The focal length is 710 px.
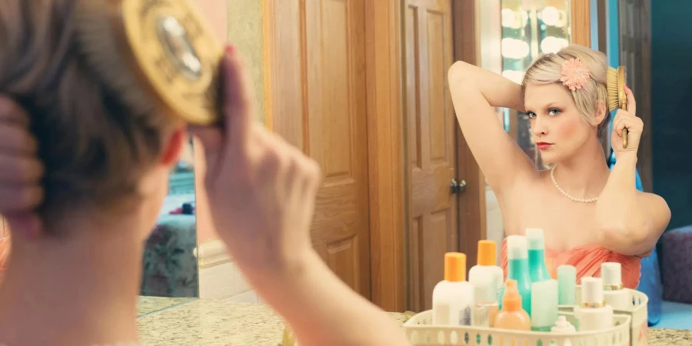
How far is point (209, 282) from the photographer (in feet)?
5.35

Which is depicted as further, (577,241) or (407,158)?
(407,158)

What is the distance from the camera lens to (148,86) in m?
0.26

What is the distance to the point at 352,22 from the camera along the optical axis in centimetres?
245

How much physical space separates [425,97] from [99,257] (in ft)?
7.49

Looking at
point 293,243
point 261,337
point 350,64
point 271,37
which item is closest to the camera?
point 293,243

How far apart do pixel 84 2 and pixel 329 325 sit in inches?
6.9

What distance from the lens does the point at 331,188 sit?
235cm

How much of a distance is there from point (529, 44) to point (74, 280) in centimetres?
187

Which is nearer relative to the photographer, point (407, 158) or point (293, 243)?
point (293, 243)

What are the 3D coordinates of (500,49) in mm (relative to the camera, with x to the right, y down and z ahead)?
(475, -380, 2174)

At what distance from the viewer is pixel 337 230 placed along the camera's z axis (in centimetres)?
240

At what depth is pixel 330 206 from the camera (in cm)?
235

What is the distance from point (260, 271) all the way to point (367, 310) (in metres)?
0.06

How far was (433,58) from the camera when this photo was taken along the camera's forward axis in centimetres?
251

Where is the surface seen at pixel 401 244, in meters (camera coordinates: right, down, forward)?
(0.20, 0.26, 2.55)

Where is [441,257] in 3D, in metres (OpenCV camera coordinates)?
(0.36, 0.32, 2.65)

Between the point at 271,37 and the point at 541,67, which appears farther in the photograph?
the point at 271,37

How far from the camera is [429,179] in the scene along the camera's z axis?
260 centimetres

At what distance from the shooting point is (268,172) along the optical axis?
31 centimetres

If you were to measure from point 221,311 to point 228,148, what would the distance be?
1057 millimetres

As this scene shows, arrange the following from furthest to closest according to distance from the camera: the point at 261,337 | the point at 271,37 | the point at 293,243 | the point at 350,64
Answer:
the point at 350,64, the point at 271,37, the point at 261,337, the point at 293,243

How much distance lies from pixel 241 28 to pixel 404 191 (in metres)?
0.97
